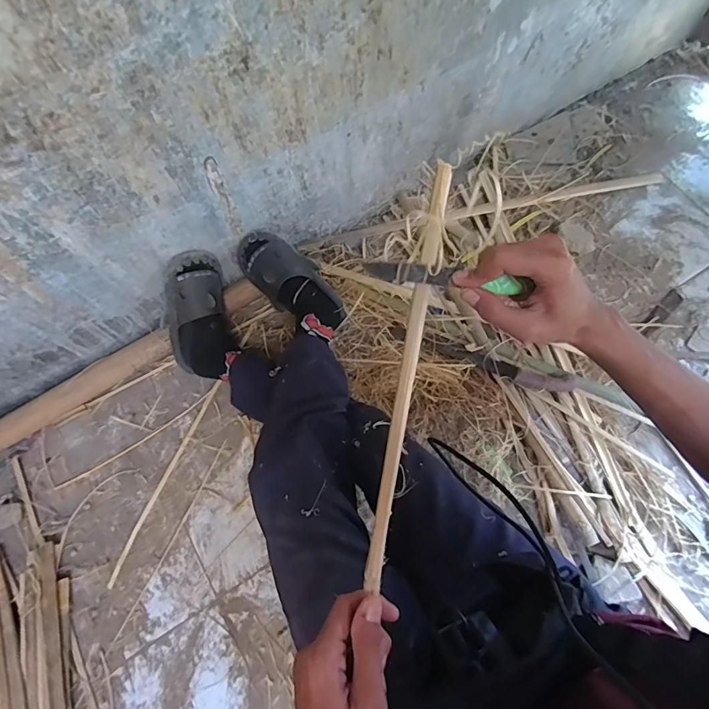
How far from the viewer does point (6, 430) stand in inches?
40.48

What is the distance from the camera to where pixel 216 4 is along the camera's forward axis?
1.912 ft

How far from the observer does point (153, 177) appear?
0.742 metres

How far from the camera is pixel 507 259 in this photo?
33.3 cm

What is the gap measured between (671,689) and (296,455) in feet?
1.448

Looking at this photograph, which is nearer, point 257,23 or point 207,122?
point 257,23

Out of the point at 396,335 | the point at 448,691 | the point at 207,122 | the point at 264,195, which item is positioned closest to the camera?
the point at 448,691

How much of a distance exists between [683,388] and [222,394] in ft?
2.971

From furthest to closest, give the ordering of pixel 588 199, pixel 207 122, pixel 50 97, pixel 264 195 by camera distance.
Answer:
1. pixel 588 199
2. pixel 264 195
3. pixel 207 122
4. pixel 50 97

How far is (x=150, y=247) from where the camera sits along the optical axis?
0.865m

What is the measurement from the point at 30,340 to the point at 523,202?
1.198m

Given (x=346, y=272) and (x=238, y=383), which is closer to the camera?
(x=238, y=383)

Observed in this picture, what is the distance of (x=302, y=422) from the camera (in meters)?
0.657

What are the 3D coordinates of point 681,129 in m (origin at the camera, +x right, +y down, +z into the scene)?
(0.995, -0.684, 1.296)

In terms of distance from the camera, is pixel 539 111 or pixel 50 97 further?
pixel 539 111

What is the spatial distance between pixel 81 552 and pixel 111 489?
0.443 feet

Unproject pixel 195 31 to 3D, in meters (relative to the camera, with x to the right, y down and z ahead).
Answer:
(-0.218, -0.444, 0.596)

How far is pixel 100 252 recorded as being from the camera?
31.87 inches

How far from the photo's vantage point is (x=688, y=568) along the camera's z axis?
89.4 centimetres

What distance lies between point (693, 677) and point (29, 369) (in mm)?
1175

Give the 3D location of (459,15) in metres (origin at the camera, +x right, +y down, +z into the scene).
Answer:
(0.199, -0.643, 0.815)

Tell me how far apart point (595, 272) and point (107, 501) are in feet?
4.290

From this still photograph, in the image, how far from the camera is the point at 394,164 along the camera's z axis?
107.9 cm
